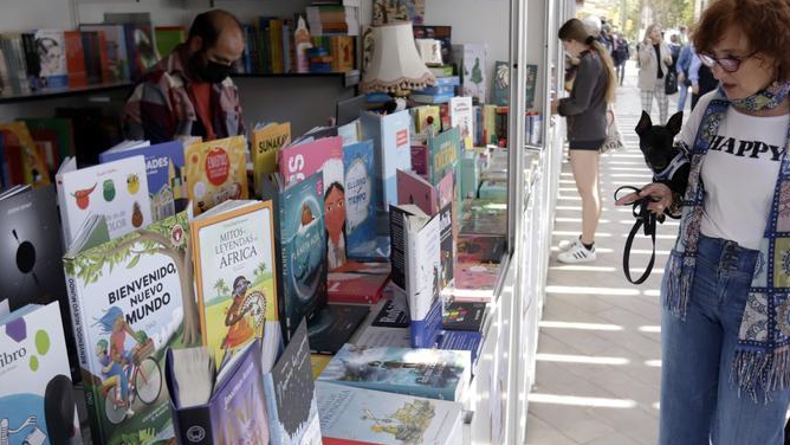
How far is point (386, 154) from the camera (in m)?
2.158
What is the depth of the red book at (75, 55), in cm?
362.7
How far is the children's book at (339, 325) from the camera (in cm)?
148.3
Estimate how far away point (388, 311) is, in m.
1.513
